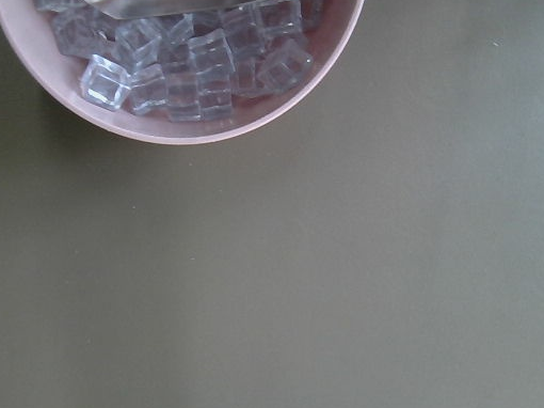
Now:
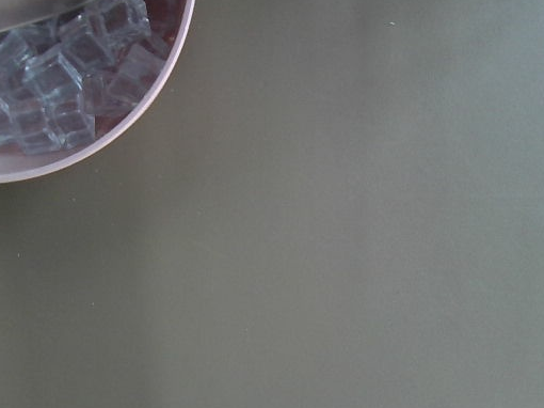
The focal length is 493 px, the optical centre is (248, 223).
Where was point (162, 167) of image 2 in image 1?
[273, 146]
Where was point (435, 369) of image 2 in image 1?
[484, 354]
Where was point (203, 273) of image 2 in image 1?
[294, 245]
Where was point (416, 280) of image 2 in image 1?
[480, 275]
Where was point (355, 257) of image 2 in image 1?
[430, 248]
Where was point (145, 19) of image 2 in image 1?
[300, 17]
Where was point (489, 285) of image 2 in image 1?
[542, 288]
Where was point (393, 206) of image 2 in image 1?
[470, 207]
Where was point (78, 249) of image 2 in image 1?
[188, 209]
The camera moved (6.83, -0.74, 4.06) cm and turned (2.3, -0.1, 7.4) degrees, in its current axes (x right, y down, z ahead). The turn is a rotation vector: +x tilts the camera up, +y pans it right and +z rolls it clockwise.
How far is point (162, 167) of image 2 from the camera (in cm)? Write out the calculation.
Same point in image 1: (273, 146)
Lens distortion: small
With the camera's turn undone = (273, 146) rotated by (-2.3, 0.1, -7.4) degrees = (265, 163)
Parallax in x = 265 - 162 = 103 px
Pixels from centre = 265 - 248 = 17 px
Depth = (focal length × move right - pixels from centre × move ahead) / parallax = (493 × 6.83 - 17 × 4.06) / 103 = (3367.19 - 69.02) / 103 = 3298.17 / 103 = 32.0 cm
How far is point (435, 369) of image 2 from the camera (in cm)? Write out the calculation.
Same point in image 1: (484, 354)
Lens distortion: small
With the camera's turn undone = (484, 354) rotated by (-2.3, 0.1, -7.4) degrees = (504, 343)
Parallax in x = 504 - 435 = 69 px
Pixels from centre = 504 - 248 = 256 px
Depth = (focal length × move right - pixels from centre × move ahead) / parallax = (493 × 6.83 - 256 × 4.06) / 69 = (3367.19 - 1039.36) / 69 = 2327.83 / 69 = 33.7 cm
